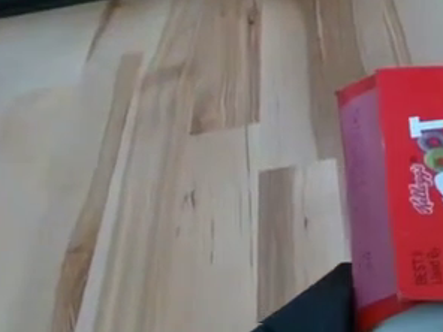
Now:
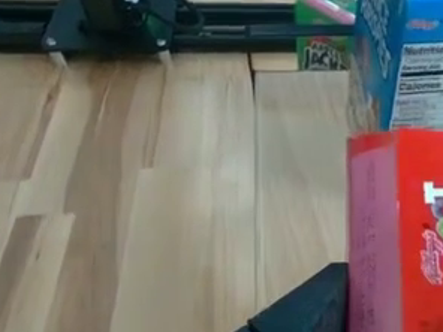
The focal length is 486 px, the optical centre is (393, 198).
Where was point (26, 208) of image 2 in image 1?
[267, 159]
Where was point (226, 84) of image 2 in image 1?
out of view
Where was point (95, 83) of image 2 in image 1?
out of view
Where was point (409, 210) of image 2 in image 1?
moved
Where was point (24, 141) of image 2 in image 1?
[237, 76]
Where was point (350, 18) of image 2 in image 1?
out of view
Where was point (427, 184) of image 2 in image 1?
moved
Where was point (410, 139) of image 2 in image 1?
moved
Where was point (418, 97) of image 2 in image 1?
out of view
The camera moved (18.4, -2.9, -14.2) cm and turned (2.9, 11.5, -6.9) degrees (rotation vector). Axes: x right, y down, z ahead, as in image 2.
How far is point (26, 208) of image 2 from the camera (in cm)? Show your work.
Match in image 1: (267, 159)
Lens distortion: too large to triangulate
Depth ≈ 40.3 cm
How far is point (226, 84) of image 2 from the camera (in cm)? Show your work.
Match in image 1: out of view, so can't triangulate
Depth ≈ 53.1 cm
